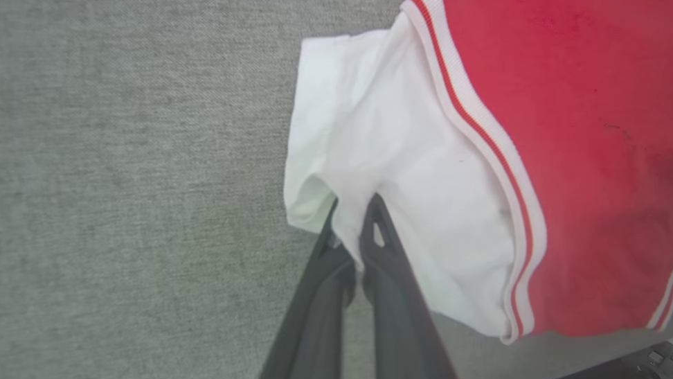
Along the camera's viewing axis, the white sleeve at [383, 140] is 13 centimetres out.
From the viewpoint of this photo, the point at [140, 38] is 13 centimetres away.
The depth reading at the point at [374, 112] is 13 centimetres.
